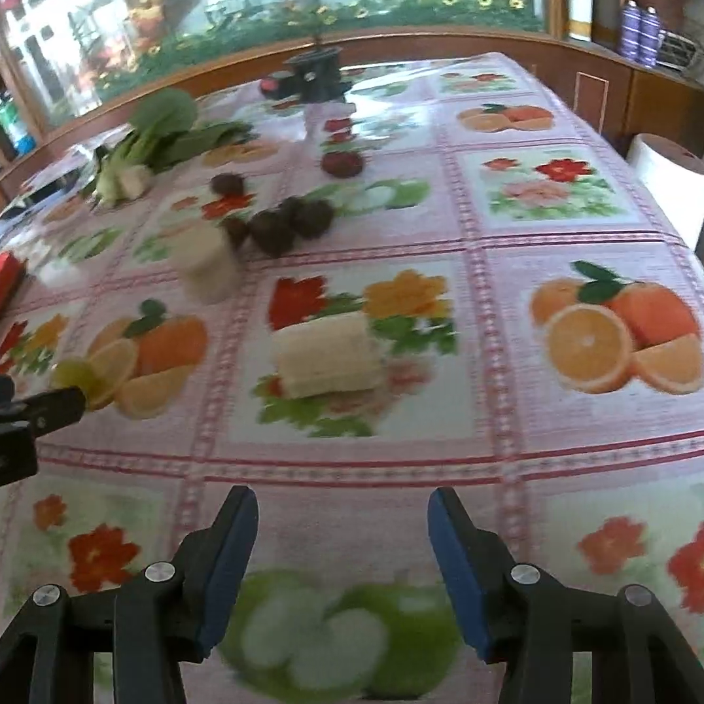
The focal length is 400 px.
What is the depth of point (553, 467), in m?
0.126
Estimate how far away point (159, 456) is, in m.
0.164
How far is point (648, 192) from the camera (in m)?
0.187
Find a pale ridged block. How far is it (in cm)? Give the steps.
Location: (327, 355)
Edge pixels: (274, 364), (380, 348)
Size in pixels = √((380 - 274)² + (364 - 348)²) = 107 px
True size ≈ 4.2 cm
Depth = focal length · true size / size in pixels = 400 · 4.2 / 107 = 15.7 cm
